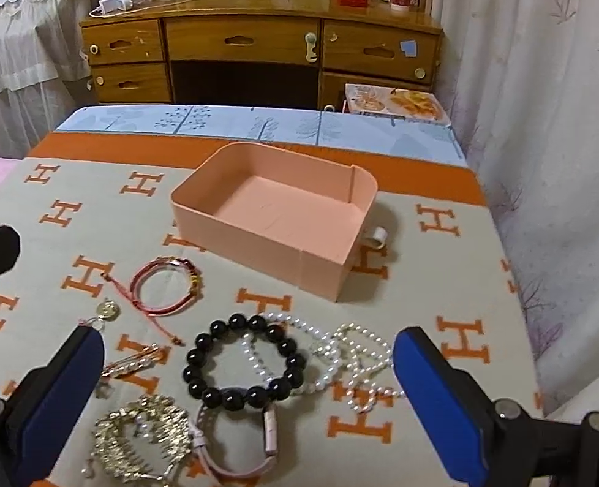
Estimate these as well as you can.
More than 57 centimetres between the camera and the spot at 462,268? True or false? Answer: false
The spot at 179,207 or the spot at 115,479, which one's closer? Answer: the spot at 115,479
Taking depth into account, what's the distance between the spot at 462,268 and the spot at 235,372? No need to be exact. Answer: ~24 centimetres
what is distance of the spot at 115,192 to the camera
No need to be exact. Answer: ~41 centimetres
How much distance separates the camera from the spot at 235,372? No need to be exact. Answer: ~27 centimetres
